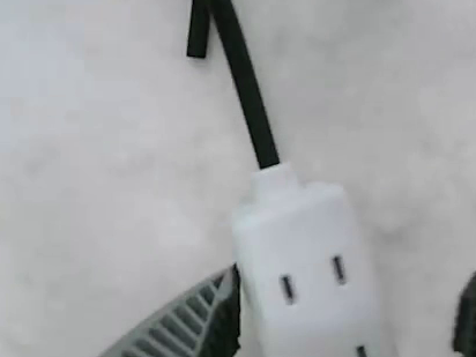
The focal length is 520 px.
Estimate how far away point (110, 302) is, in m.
0.151
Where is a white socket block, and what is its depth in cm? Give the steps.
Location: (309, 281)
Endpoints: (248, 302), (371, 263)
Size in the image = sqrt((371 - 248)^2 + (302 - 263)^2) = 129 px
Real size: about 3.0 cm
Depth = focal length * real size / size in the image = 520 * 3.0 / 129 = 12.1 cm
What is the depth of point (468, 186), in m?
0.132
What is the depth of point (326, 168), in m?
0.135
